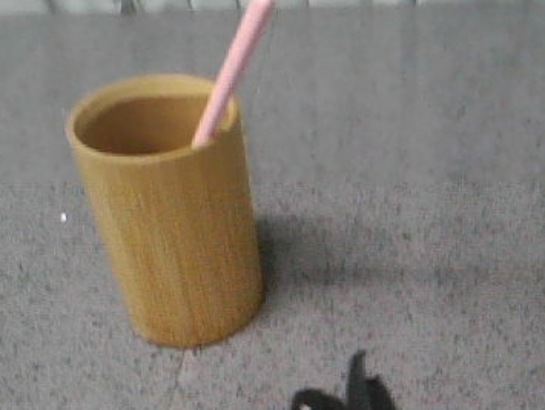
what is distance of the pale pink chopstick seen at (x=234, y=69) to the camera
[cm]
31.4 cm.
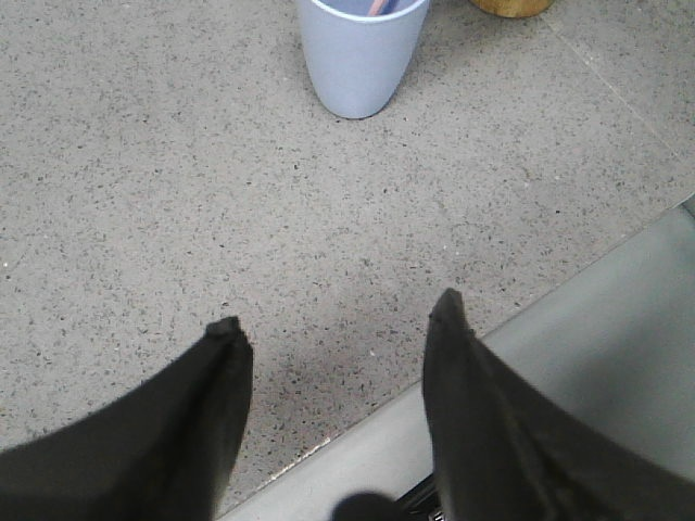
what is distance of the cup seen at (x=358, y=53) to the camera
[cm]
29.7 cm.
